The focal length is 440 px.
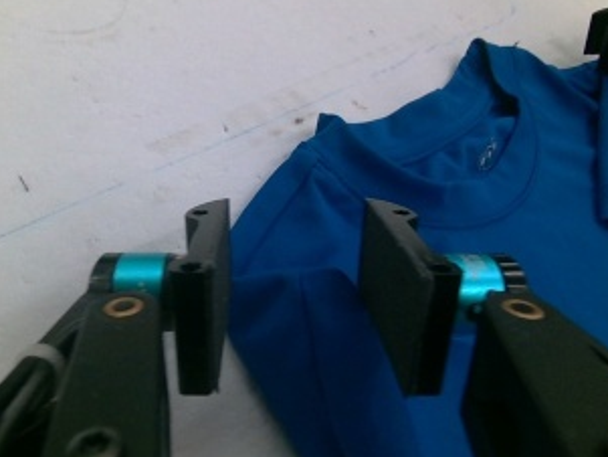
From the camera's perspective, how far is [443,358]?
0.08 m

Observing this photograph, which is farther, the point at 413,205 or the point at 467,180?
the point at 467,180

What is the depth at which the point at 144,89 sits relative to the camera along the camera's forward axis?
0.474 feet

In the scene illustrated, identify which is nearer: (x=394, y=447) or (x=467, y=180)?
(x=394, y=447)

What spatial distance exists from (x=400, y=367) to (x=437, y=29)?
0.22 metres

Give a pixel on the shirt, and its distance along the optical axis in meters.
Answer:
[479, 142], 0.193 meters

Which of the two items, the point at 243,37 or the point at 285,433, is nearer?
the point at 285,433

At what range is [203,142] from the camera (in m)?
0.14

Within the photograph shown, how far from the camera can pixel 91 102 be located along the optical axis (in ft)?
0.44

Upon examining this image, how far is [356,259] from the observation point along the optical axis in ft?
0.45

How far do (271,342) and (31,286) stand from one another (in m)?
0.06

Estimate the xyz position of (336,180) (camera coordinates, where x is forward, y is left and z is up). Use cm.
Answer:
(14.2, -1.0, 1.5)

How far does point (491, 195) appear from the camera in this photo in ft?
0.59

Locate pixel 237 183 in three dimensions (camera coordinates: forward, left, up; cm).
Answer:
(14.0, 2.2, 1.5)

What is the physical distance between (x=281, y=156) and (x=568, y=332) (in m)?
0.10

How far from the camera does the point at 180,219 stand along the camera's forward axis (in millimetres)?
125

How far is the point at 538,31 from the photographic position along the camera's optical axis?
0.30 metres

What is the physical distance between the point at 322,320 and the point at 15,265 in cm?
7.6
